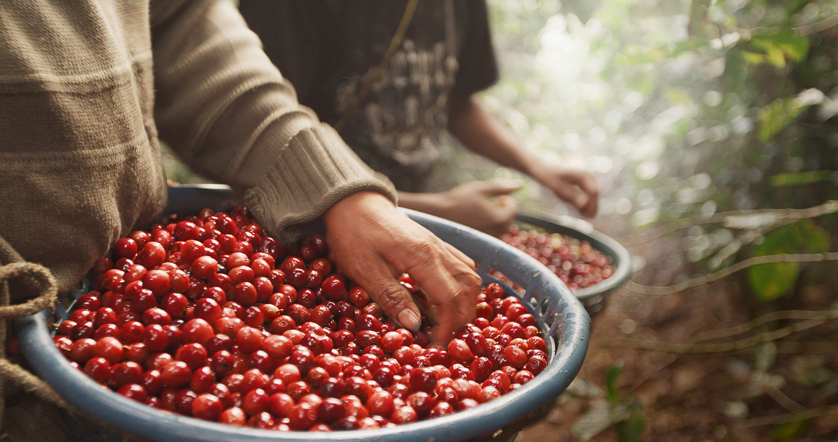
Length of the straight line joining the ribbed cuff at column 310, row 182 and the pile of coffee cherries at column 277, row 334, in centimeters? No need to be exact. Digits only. 12
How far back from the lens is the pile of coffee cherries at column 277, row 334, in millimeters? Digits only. 430
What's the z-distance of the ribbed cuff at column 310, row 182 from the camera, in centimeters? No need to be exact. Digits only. 47
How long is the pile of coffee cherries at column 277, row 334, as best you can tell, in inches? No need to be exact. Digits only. 13
